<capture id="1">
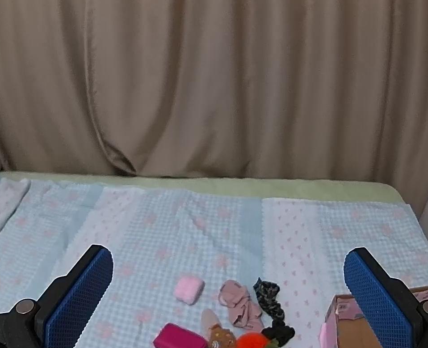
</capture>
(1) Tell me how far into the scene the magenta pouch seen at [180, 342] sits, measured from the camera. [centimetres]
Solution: Maybe 45.8 centimetres.
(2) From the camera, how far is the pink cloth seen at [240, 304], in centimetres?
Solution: It's 54.8 centimetres away.
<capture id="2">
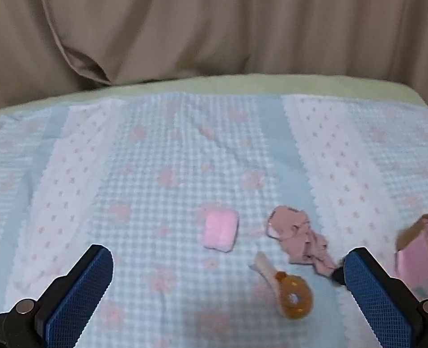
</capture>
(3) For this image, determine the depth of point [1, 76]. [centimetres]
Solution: It's 69.9 centimetres away.
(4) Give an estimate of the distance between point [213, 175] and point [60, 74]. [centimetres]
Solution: Close to 59.4 centimetres.
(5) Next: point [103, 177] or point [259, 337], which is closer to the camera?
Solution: Point [259, 337] is in front.
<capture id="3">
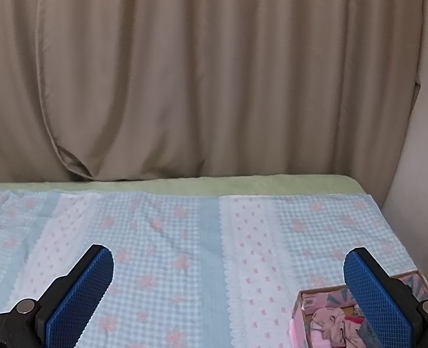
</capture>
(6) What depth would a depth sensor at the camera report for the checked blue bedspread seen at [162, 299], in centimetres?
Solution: Maybe 55.8 centimetres.
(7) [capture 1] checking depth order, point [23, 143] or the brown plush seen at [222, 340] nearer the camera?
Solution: The closer one is the brown plush seen at [222, 340].
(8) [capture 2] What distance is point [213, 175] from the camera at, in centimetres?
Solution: The camera is 52.5 centimetres from point [213, 175].
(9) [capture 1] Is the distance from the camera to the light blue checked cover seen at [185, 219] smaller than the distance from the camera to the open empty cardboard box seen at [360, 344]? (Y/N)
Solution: N
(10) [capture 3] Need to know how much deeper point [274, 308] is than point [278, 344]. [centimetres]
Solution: by 7.3 centimetres
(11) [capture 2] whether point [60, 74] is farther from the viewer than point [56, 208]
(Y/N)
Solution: Y
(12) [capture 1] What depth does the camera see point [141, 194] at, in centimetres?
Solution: It's roughly 96.3 centimetres from the lens.
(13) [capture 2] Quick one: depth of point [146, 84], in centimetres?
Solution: Depth: 76.6 centimetres.
